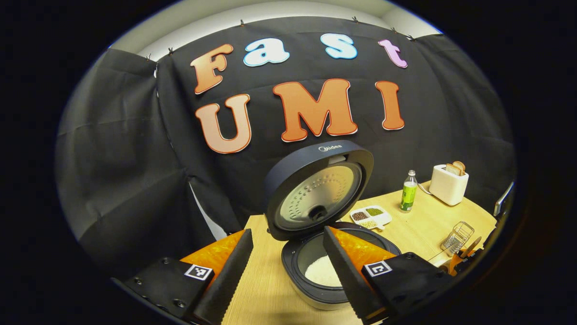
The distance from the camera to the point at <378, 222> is 49.9 centimetres.
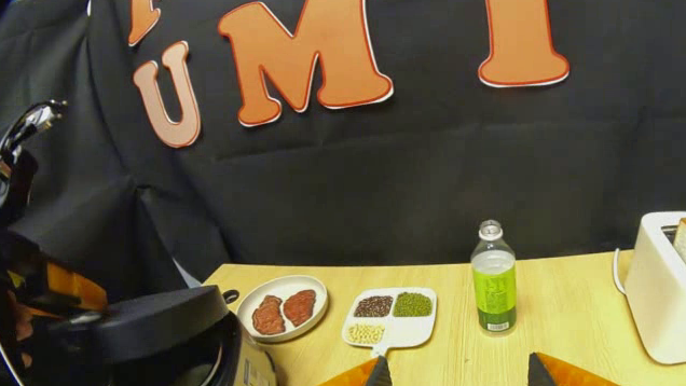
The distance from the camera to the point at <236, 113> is 73.4 centimetres.
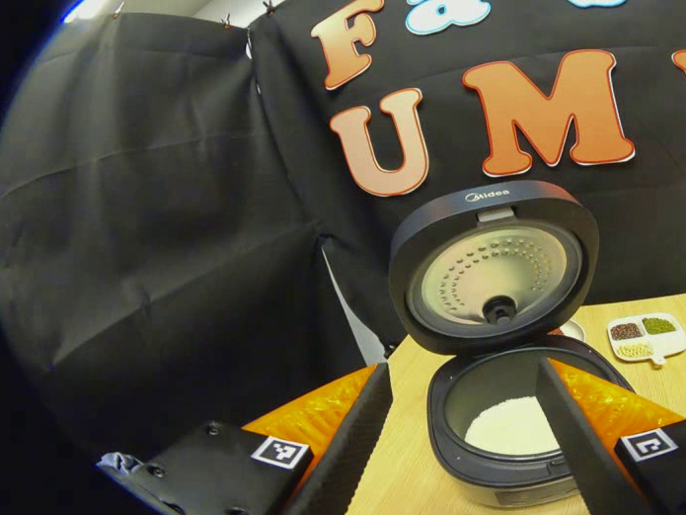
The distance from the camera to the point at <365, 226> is 105.8 centimetres.
